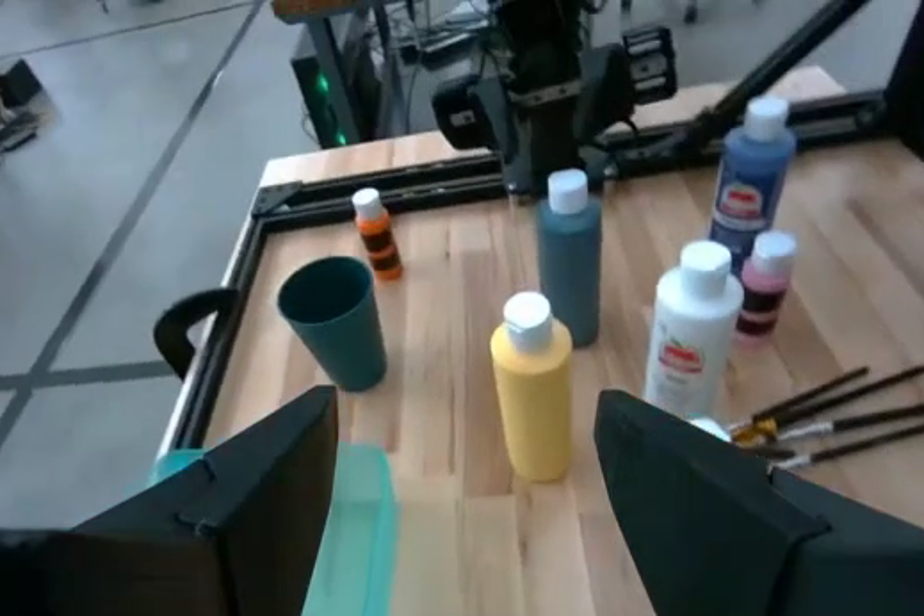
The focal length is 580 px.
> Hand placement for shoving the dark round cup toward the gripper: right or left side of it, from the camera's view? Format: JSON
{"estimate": "left"}
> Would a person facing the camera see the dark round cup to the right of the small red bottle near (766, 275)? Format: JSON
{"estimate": "yes"}
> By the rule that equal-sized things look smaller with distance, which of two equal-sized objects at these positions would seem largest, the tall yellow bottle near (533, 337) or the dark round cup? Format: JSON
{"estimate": "the tall yellow bottle"}
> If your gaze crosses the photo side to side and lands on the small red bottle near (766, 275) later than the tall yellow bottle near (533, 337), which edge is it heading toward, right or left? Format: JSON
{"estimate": "right"}
